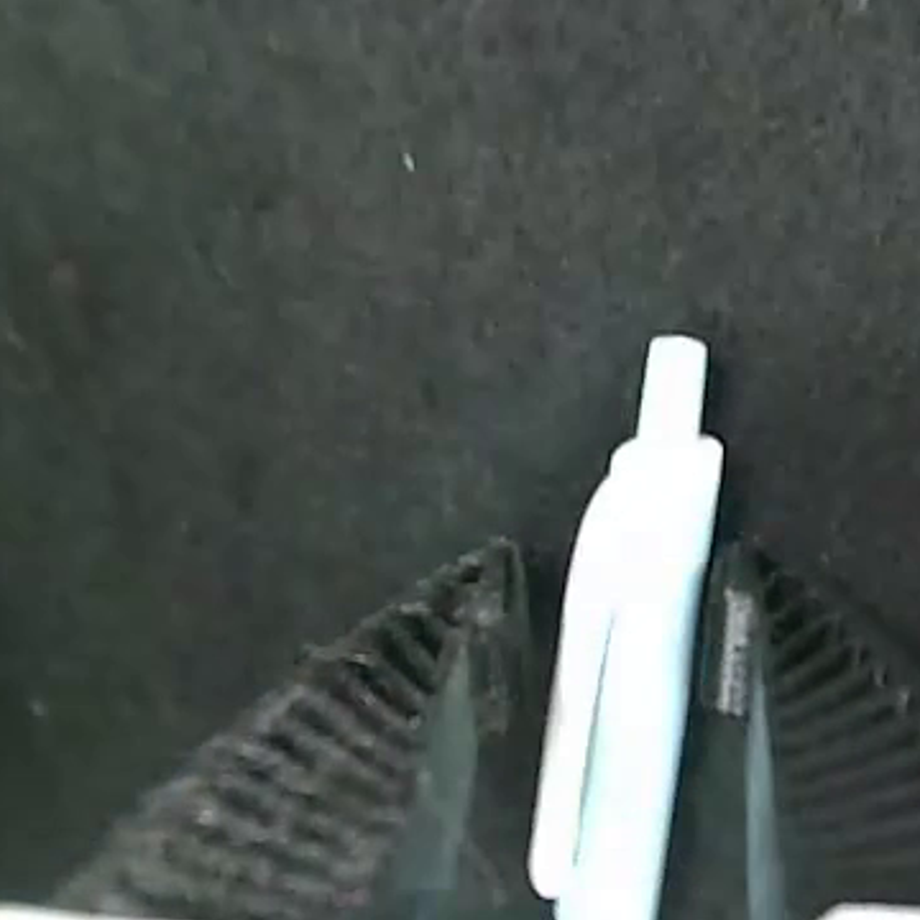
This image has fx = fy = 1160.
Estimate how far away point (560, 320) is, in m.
0.12
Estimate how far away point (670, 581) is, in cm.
11.9
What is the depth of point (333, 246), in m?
0.12
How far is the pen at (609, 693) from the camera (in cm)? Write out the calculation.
True span ≈ 1.4 cm
Edges: (554, 685), (685, 705)
Apparent span = √((685 − 554)² + (705 − 685)²) = 133 px
Depth = focal length × true span / apparent span = 1160 × 1.4 / 133 = 12.2 cm
